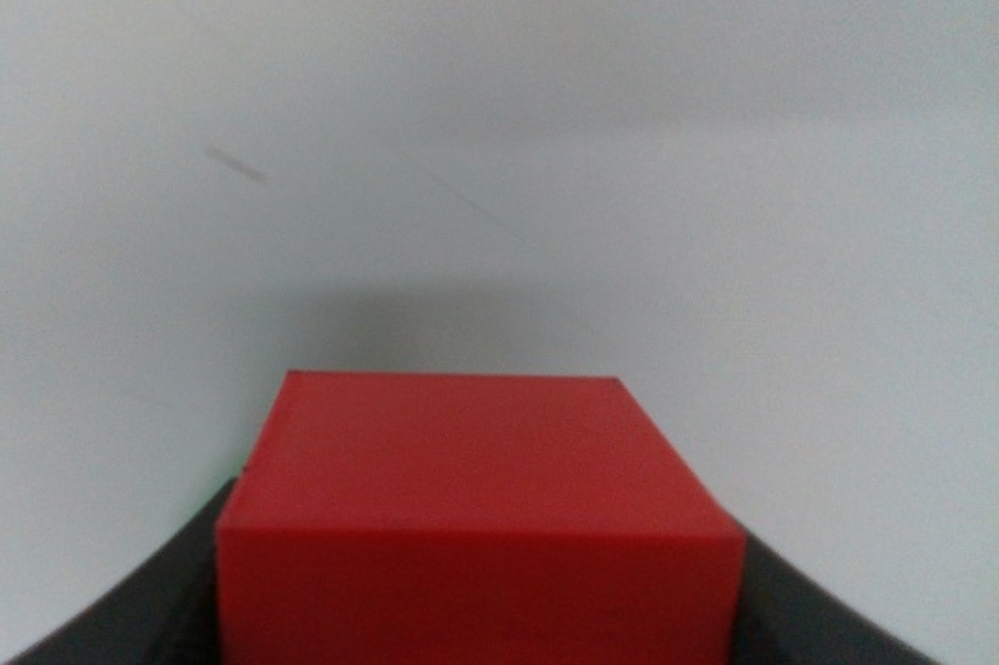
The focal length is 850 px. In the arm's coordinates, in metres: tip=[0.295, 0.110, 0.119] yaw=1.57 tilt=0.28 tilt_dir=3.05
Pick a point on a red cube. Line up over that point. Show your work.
Red cube: pixel (477, 515)
Spot straight below the gripper: (445, 560)
Gap right in the image ~ 0.001 m
Gap up in the image ~ 0.016 m
Image right, in the arm's axes = (cos(yaw), sin(yaw)) = (cos(1.57), sin(1.57)) = (0.001, 1.000)
Image up, in the arm's axes = (-sin(yaw), cos(yaw)) = (-1.000, 0.001)
Move = gap right * image right + gap up * image up = 0.001 * (0.001, 1.000) + 0.016 * (-1.000, 0.001) = (-0.016, 0.001) m
Target = tip + move = (0.295, 0.110) + (-0.016, 0.001) = (0.279, 0.111) m
Length of the move = sqrt((-0.016)**2 + 0.001**2) = 0.016 m
Already lined up (within 0.02 m)? 0.016 < 0.02, so yes
